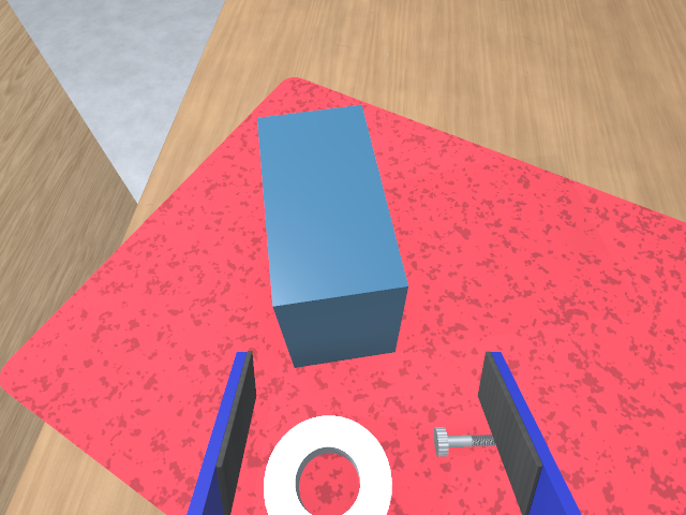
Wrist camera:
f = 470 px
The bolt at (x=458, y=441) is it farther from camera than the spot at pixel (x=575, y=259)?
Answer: Nope.
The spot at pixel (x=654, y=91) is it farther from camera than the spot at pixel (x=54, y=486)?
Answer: Yep.
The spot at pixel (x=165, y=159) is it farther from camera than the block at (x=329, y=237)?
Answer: Yep.
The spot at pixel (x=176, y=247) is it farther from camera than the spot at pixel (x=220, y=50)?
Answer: Nope.
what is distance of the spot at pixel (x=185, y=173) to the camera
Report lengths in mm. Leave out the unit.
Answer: 363
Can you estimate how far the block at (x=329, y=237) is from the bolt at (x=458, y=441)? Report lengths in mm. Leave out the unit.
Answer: 127
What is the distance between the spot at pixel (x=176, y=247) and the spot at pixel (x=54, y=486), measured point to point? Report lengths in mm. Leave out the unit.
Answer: 155
